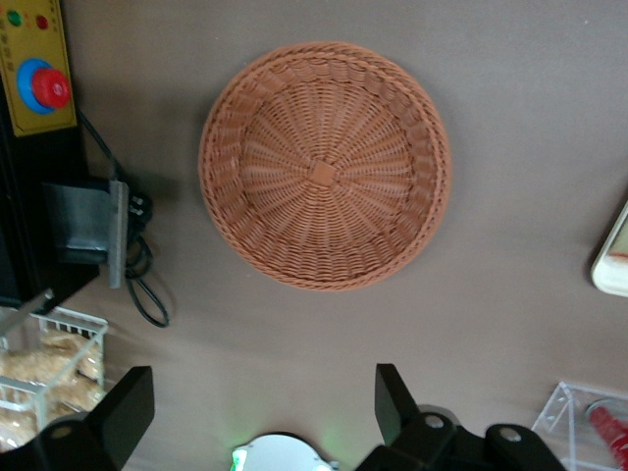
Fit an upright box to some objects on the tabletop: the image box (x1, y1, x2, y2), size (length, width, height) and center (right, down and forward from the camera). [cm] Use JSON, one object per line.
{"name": "round wicker basket", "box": [199, 42, 450, 290], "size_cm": [28.3, 28.2, 5.8], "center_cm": [1.1, -7.4, 46.9]}

